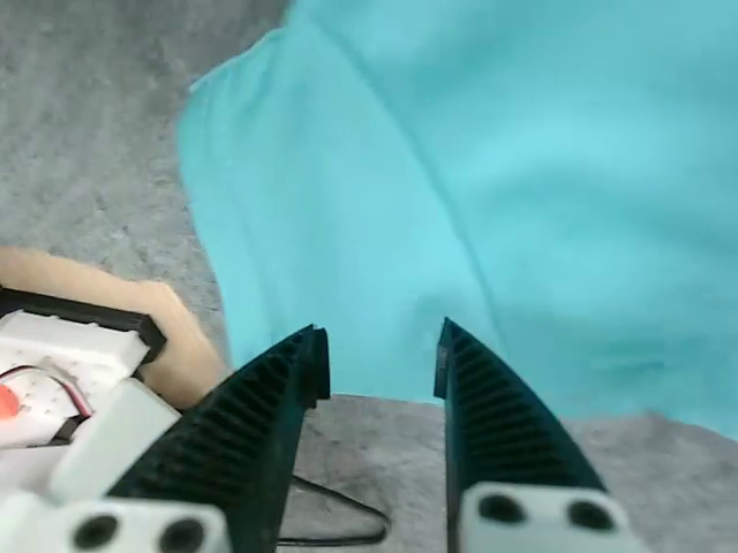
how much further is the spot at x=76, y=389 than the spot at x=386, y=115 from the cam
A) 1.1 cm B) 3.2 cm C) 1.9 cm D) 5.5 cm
D)
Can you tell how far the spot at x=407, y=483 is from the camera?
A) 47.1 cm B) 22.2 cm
B)
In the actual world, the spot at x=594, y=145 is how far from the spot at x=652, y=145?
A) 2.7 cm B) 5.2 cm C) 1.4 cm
C)
